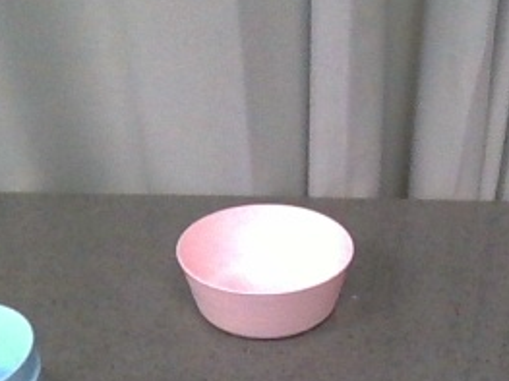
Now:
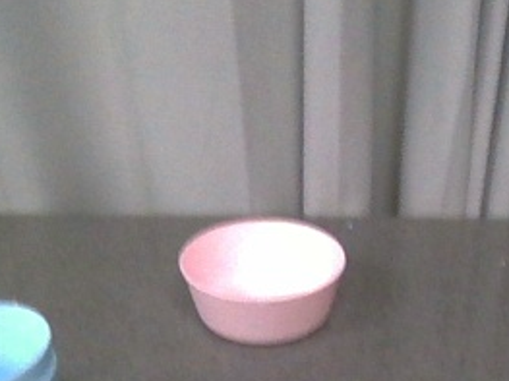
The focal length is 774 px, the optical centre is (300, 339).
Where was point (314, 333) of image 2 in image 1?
[318, 326]
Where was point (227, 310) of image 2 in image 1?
[227, 302]
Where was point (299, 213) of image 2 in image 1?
[303, 194]
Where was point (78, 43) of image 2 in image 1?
[70, 12]
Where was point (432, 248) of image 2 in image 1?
[443, 234]
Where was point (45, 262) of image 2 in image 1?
[36, 245]
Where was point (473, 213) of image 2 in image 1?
[487, 195]
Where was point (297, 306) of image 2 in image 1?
[300, 299]
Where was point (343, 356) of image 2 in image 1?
[349, 353]
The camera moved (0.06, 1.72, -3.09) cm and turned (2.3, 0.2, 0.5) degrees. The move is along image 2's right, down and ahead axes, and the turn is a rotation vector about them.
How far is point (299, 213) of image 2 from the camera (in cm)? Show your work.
Same point in image 1: (303, 194)
Lens distortion: small
Without the rotation = (303, 194) rotated by (-2.3, -0.2, -0.5) degrees = (299, 226)
Shift in y = 226 - 213 = 13 px
Pixels from centre = 226 - 339 = -113 px
Depth = (focal length * move down - pixels from centre * move ahead) / shift = (774 * 1.72 - (-113) * (-3.09)) / 13 = (1331.28 - 349.17) / 13 = 982.11 / 13 = 75.5 cm
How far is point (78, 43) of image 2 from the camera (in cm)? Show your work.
Same point in image 1: (70, 12)
Lens distortion: small
Without the rotation = (70, 12) rotated by (-2.3, -0.2, -0.5) degrees = (68, 50)
Shift in x = 68 - 78 = -10 px
Pixels from centre = 68 - 300 = -232 px
Depth = (focal length * move right - pixels from centre * move ahead) / shift = (774 * 0.06 - (-232) * (-3.09)) / (-10) = (46.44 - 716.88) / (-10) = -670.44 / (-10) = 67.0 cm
